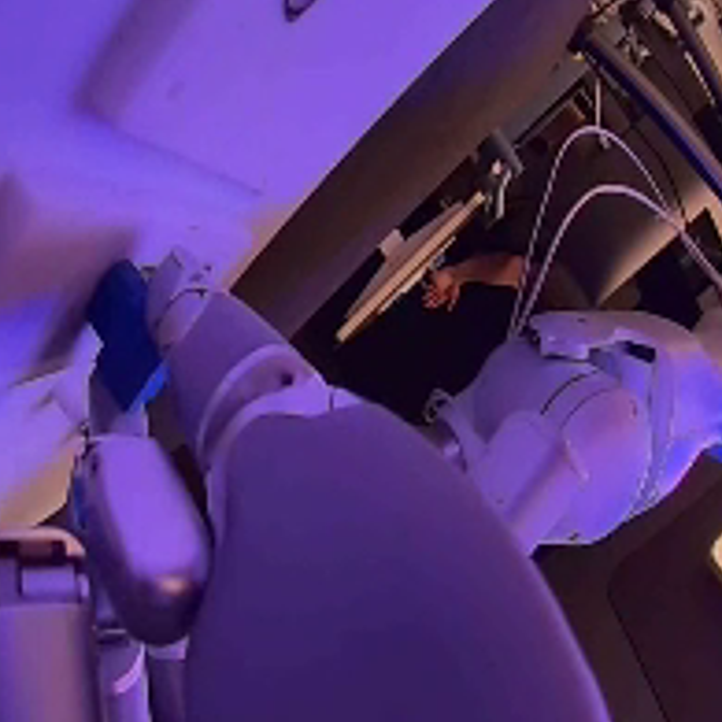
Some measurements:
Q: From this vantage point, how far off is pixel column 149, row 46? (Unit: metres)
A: 0.079m, roughly.
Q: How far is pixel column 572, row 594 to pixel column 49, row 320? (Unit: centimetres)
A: Just about 295.1cm.
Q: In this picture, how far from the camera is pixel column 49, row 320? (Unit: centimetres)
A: I'd estimate 10.9cm.
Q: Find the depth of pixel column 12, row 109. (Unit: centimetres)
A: I'd estimate 6.6cm.
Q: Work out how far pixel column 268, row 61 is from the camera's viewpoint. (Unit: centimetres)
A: Somewhere near 11.2cm.
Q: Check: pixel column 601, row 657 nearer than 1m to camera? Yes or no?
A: no
